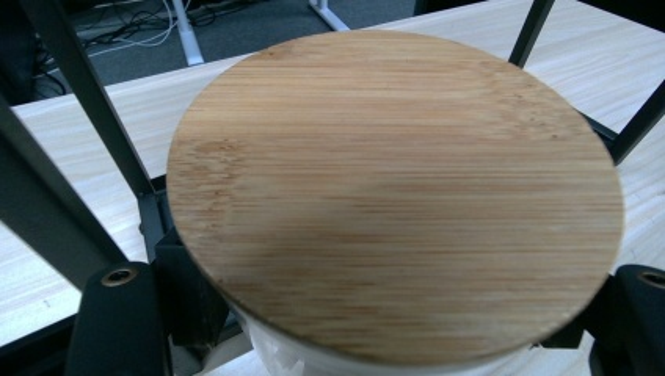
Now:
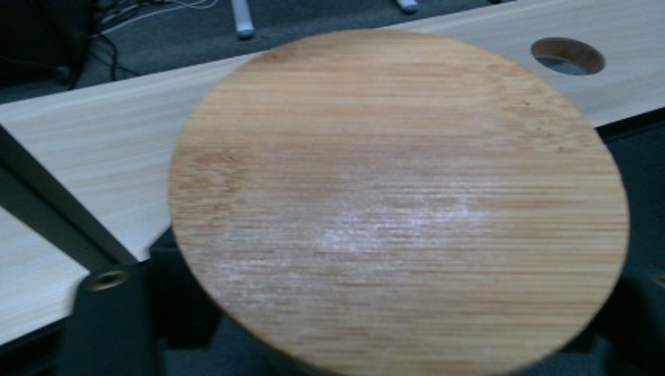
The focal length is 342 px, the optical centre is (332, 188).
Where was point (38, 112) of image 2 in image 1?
[44, 110]
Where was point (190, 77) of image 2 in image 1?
[167, 79]
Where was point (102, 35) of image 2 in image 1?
[48, 74]
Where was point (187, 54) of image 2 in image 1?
hidden
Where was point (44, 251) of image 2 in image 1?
hidden
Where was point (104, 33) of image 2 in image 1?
[50, 73]
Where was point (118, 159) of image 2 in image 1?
hidden
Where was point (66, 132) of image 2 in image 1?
[72, 122]
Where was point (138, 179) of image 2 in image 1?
[138, 147]
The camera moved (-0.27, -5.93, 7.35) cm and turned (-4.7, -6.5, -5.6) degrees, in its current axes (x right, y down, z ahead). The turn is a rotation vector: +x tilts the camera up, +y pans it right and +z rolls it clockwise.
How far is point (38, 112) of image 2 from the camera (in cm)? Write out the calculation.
In image 1: (44, 110)
Lens distortion: small
Corrected for the turn = (44, 110) rotated by (4.7, 6.5, 5.6) degrees = (108, 63)
Disparity in x = 108 − 38 = 70 px
Pixels from centre = 108 − 332 = -224 px
Depth = (focal length × move right − pixels from centre × move ahead) / disparity = (342 × (-0.27) − (-224) × 7.35) / 70 = (-92.34 − (-1646.4)) / 70 = 1554.06 / 70 = 22.2 cm
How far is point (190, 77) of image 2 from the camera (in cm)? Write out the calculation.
In image 1: (167, 79)
Lens distortion: small
Corrected for the turn = (167, 79) rotated by (4.7, 6.5, 5.6) degrees = (221, 39)
Disparity in y = 39 − 77 = -38 px
Pixels from centre = 39 − 188 = -149 px
Depth = (focal length × move down − pixels from centre × move ahead) / disparity = (342 × (-5.93) − (-149) × 7.35) / (-38) = (-2028.06 − (-1095.15)) / (-38) = -932.91 / (-38) = 24.6 cm
